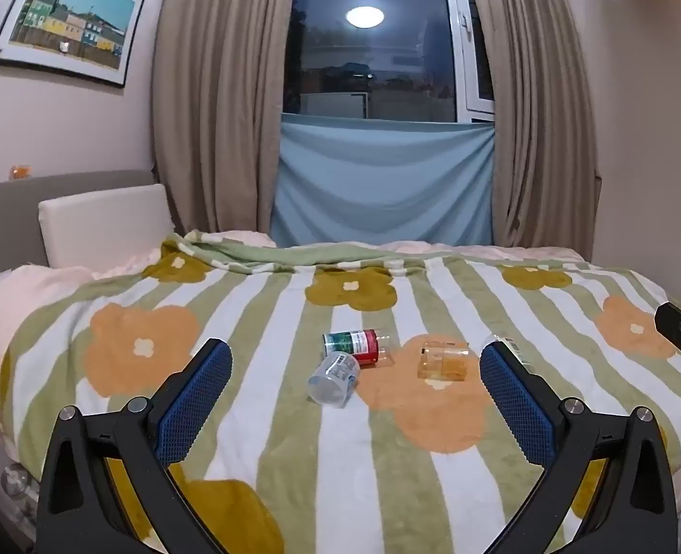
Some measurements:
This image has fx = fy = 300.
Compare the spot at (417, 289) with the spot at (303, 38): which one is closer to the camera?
the spot at (417, 289)
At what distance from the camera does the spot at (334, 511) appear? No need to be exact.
approximately 9 inches
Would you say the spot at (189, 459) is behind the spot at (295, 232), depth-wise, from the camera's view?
no
